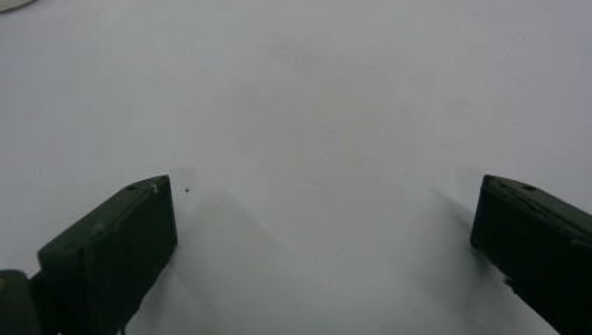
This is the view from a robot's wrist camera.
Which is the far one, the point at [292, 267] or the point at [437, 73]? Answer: point at [437, 73]
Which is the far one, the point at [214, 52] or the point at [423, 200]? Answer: point at [214, 52]
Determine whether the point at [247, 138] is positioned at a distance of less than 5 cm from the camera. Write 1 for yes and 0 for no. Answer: 0
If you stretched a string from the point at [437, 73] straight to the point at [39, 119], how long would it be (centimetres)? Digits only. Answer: 16
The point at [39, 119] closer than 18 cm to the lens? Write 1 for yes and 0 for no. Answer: 1
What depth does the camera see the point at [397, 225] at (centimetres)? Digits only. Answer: 10
